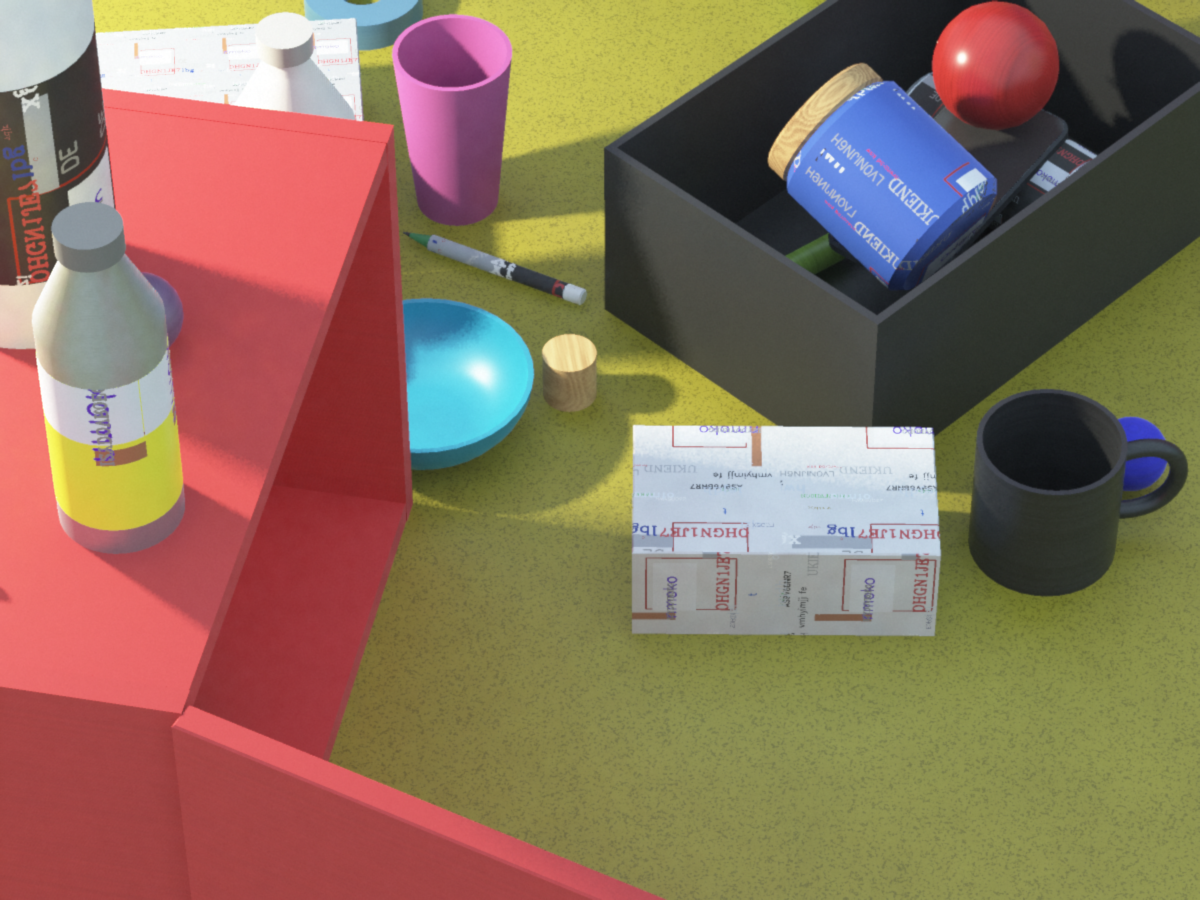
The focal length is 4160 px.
Along the camera's viewing axis, the pen @ (501, 267) is 2.36 m out.
The 3D distance between pixel (121, 82) and the box @ (784, 531) comes to 0.52 m.
Relative to the camera, the cylinder @ (569, 372) sits at a depth of 2.26 m.
The photo places pixel (417, 445) at a depth of 2.26 m.
The depth of pixel (567, 521) is 2.23 m.
The camera is separated from the box @ (784, 531) by 2.13 m.
